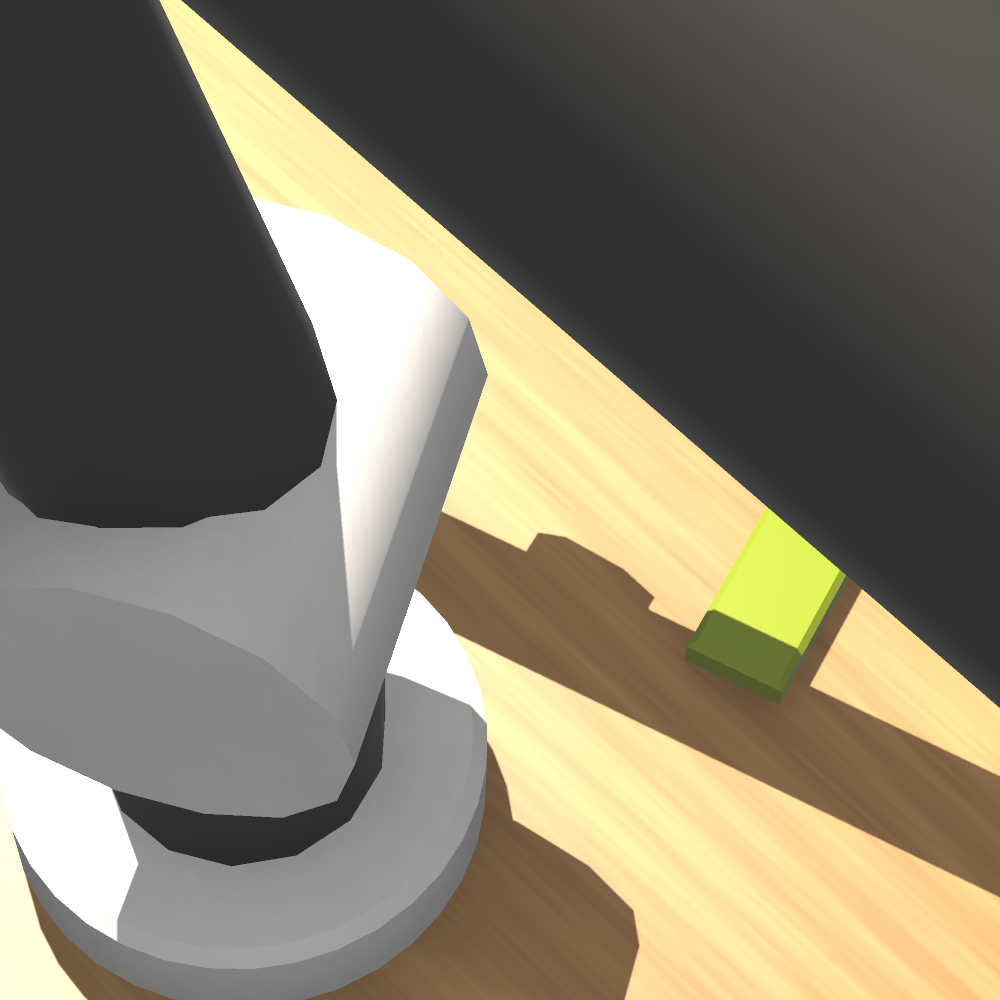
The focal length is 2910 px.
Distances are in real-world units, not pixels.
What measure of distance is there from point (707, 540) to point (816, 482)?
523 mm

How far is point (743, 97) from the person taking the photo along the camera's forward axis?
1.032ft

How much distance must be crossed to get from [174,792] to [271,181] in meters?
0.29

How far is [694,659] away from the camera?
82.8 cm

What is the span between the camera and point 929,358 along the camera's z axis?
316mm

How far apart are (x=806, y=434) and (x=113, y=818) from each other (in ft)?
1.53

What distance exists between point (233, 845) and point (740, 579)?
0.17 metres

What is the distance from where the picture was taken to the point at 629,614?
2.758ft

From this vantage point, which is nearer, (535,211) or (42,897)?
(535,211)

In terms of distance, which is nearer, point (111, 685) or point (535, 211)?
point (535, 211)

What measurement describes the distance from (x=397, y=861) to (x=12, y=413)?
217 millimetres

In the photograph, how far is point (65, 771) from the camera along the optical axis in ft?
2.53

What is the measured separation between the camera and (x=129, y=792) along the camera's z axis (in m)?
0.69

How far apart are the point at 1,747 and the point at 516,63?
48.9 cm

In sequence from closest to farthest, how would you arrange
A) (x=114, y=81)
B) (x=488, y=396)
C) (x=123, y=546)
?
(x=114, y=81) < (x=123, y=546) < (x=488, y=396)

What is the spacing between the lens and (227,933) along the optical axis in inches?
29.49

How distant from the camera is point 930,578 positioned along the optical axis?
1.083 feet

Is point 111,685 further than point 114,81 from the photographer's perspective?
Yes

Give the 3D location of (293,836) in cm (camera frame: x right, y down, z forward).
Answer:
(-5.3, 8.7, 75.0)

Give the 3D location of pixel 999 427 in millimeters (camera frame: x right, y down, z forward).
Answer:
(54, -8, 315)

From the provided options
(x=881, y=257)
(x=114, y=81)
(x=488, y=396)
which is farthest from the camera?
(x=488, y=396)

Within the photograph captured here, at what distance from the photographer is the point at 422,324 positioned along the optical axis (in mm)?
668

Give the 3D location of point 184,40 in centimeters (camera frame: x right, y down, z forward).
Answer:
(-10.3, -15.0, 94.7)
